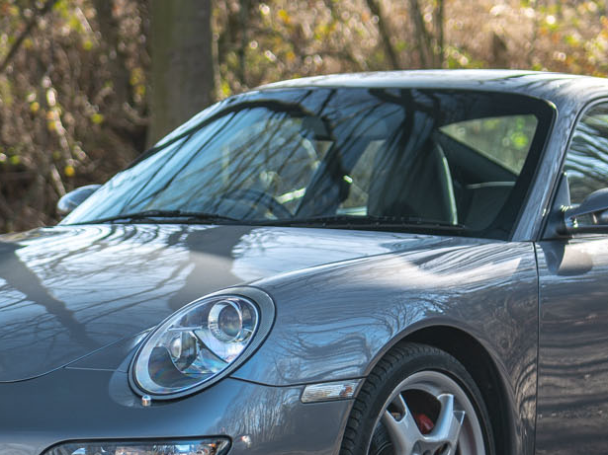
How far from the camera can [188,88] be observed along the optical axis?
31.7 feet

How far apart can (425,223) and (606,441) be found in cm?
79

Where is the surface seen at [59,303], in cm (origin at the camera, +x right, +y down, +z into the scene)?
(-60, 19, 432)

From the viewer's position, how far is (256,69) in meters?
13.7

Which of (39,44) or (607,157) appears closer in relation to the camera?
(607,157)

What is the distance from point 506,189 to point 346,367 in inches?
44.5

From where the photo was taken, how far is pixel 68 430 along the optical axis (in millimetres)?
3779

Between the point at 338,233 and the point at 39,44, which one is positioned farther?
the point at 39,44

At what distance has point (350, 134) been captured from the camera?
5249 millimetres

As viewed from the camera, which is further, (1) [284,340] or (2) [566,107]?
(2) [566,107]

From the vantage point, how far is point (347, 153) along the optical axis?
17.0 ft

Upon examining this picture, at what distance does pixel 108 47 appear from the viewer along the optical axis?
1275 cm

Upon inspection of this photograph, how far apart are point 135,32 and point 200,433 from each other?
9.16 meters

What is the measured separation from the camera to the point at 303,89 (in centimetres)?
562

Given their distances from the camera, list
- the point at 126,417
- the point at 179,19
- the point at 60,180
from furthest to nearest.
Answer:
1. the point at 60,180
2. the point at 179,19
3. the point at 126,417

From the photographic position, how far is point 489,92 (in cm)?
535

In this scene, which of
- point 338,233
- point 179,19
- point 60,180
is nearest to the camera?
point 338,233

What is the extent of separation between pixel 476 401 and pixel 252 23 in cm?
900

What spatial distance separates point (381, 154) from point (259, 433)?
148 cm

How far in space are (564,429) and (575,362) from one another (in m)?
0.18

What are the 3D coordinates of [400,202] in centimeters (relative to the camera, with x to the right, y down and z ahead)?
(27, -7, 499)

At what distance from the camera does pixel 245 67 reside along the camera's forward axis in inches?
527

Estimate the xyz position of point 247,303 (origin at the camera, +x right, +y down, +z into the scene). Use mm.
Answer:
(-131, 177, 4126)
